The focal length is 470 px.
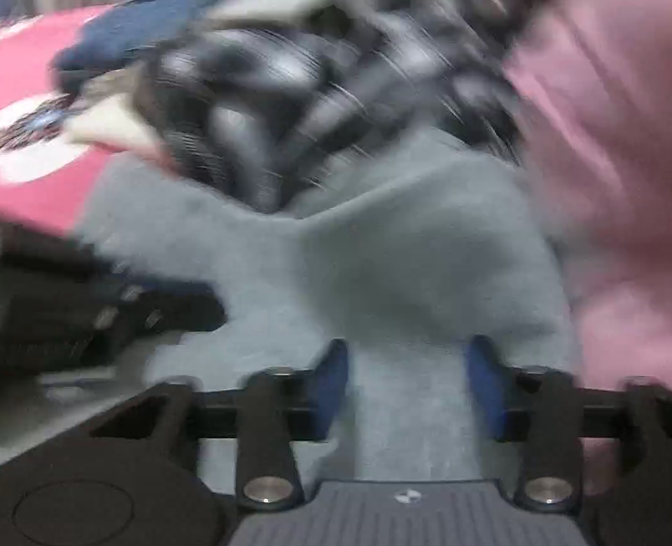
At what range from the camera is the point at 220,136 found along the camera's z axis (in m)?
0.262

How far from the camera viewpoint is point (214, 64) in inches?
10.46

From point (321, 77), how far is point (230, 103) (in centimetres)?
5.7

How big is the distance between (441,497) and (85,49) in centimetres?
49.7

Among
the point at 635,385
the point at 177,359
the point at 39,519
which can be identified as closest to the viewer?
the point at 39,519

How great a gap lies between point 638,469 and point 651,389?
0.104 feet

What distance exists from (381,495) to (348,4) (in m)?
0.314

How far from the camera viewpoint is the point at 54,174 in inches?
12.91

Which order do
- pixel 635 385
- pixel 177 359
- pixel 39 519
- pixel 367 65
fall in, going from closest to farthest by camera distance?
pixel 39 519 < pixel 635 385 < pixel 177 359 < pixel 367 65

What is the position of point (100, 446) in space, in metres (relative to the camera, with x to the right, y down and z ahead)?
(-0.040, 0.028, 0.068)

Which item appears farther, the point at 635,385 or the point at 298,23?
the point at 298,23

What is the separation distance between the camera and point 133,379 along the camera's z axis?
18.1 cm

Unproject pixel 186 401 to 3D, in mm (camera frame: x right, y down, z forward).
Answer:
(-30, 25, 88)

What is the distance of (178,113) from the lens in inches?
10.58

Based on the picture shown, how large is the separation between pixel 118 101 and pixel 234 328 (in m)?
0.298

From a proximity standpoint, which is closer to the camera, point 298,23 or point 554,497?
point 554,497

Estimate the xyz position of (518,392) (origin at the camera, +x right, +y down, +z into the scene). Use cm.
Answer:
(3.7, 2.5, 9.0)

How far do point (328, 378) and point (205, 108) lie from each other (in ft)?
0.701

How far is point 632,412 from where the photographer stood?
72 mm

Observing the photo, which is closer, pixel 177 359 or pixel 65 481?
pixel 65 481

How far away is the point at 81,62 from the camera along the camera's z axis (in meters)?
0.394

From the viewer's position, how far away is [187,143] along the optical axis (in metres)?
0.270

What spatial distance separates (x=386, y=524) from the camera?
5.4cm
